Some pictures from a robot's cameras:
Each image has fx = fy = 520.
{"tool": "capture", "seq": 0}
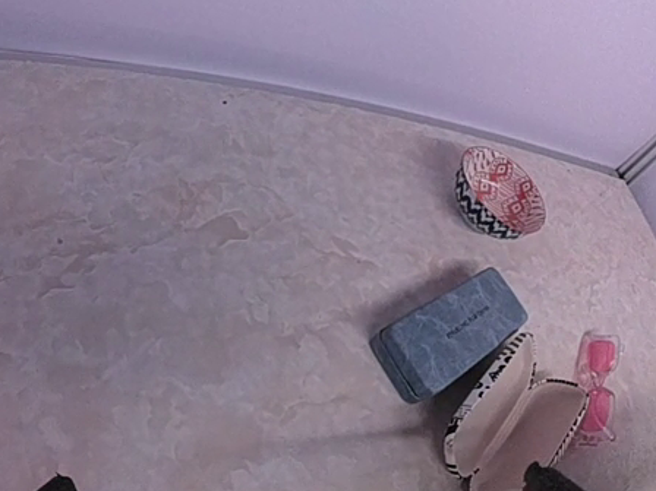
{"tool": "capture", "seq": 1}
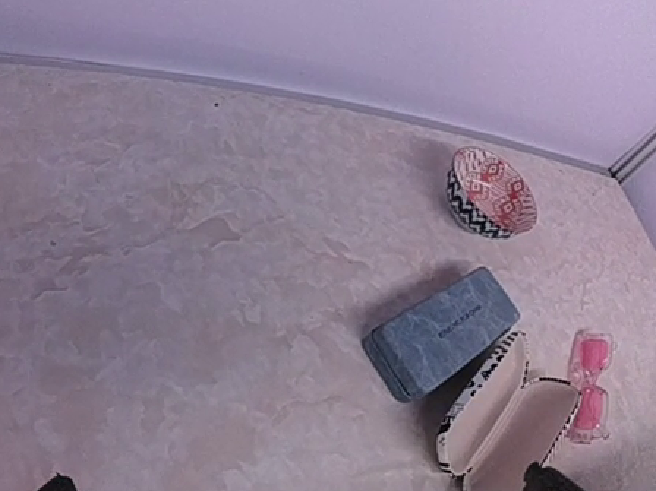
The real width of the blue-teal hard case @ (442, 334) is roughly 66 mm.
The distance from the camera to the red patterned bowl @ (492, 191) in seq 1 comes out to 583 mm.
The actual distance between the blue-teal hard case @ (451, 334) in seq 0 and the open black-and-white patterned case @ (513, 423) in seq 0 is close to 107 mm.
